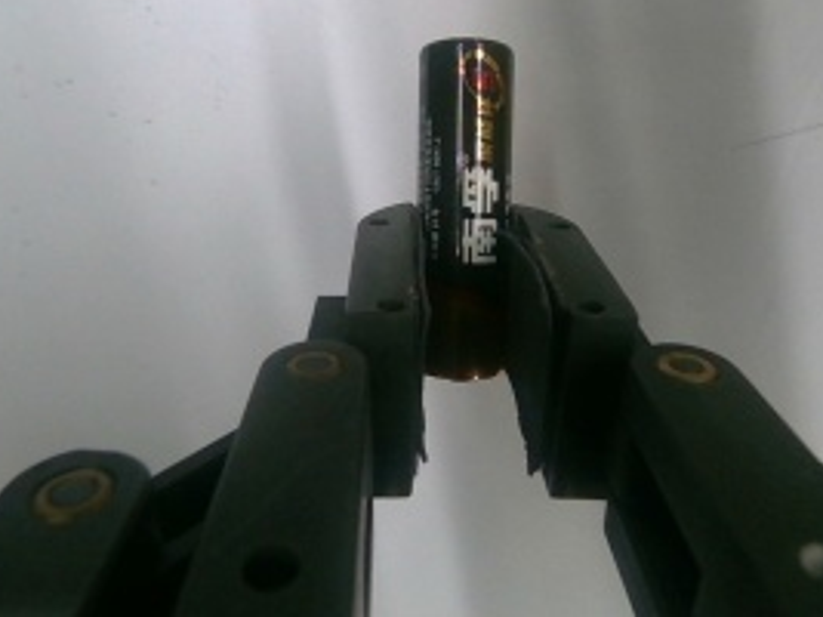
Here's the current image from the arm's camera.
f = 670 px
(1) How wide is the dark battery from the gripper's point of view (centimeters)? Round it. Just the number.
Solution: 1
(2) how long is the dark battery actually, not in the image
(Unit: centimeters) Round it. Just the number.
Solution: 4
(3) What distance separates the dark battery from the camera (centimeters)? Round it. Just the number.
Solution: 8
